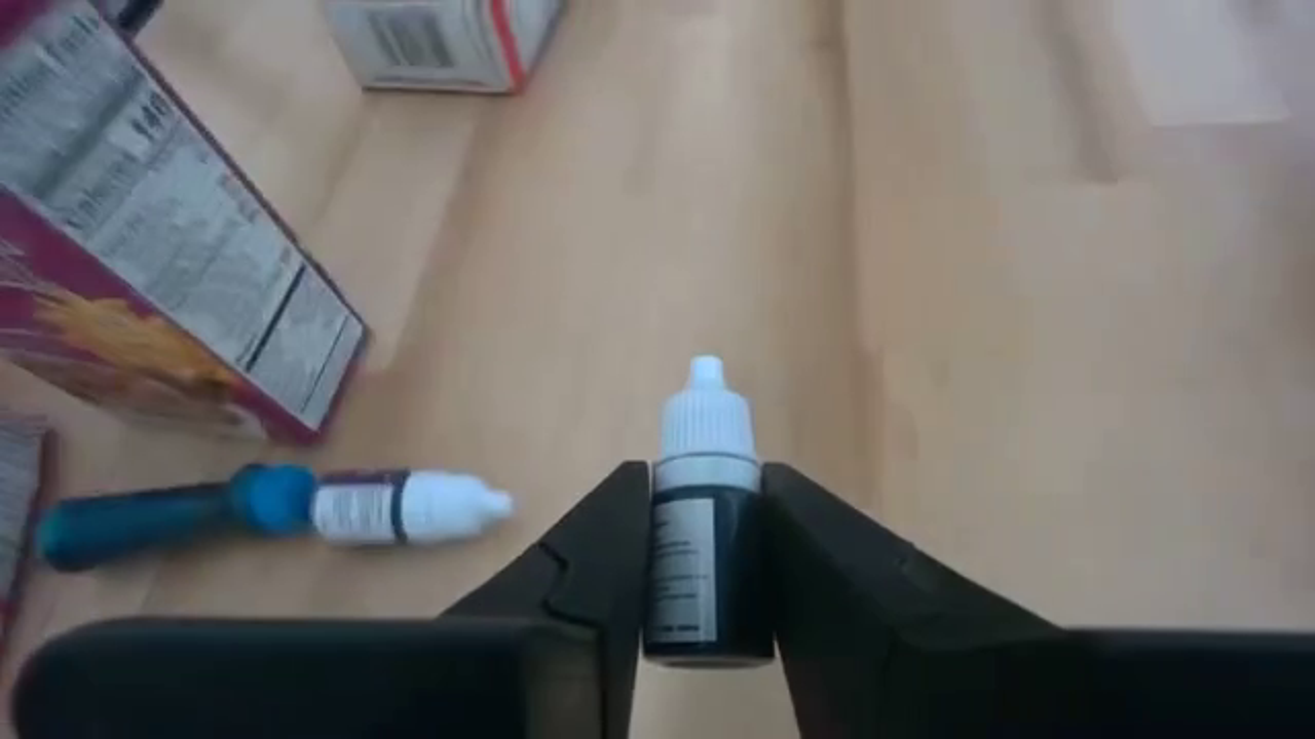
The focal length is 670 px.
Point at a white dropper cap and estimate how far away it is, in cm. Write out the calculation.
Location: (709, 458)
Edges: (664, 422), (750, 422)
Size in pixels = 750 - 664 = 86 px
Real size: about 1.3 cm
Depth = focal length * real size / size in pixels = 670 * 1.3 / 86 = 10.1 cm
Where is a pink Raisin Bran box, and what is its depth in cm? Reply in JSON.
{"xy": [175, 315], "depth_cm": 14.0}
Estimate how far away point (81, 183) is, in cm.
12.0
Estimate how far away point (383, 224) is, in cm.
23.3
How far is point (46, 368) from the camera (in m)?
0.17
